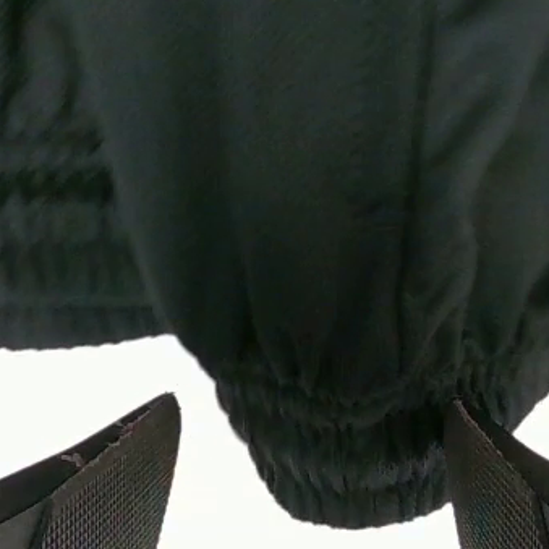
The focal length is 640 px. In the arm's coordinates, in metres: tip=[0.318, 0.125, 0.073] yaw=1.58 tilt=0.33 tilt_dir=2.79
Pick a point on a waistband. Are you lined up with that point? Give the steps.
Waistband: pixel (337, 462)
Going straight down, the gripper lands at: (310, 408)
Error right in the picture ≈ 0.006 m
Error up in the picture ≈ -0.012 m
Picture right, in the arm's axes = (cos(yaw), sin(yaw)) = (cos(1.58), sin(1.58)) = (-0.009, 1.000)
Picture up, in the arm's axes = (-sin(yaw), cos(yaw)) = (-1.000, -0.009)
Move = error right × picture right + error up × picture up = 0.006 × (-0.009, 1.000) + (-0.012) × (-1.000, -0.009) = (0.012, 0.006) m
Target = tip + move = (0.318, 0.125) + (0.012, 0.006) = (0.330, 0.131) m
Distance to move = √(0.012² + 0.006²) = 0.013 m
Lined up (within 0.02 m)? 0.013 < 0.02, so yes
